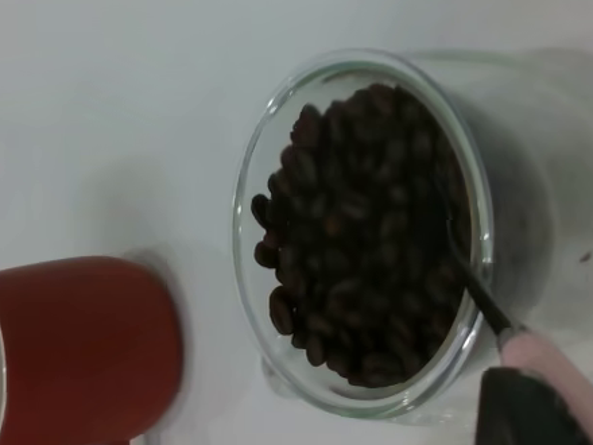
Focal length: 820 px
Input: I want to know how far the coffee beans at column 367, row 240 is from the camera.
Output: 0.206 m
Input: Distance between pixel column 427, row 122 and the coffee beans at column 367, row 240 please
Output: 0.033 m
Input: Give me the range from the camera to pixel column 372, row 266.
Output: 0.205 m
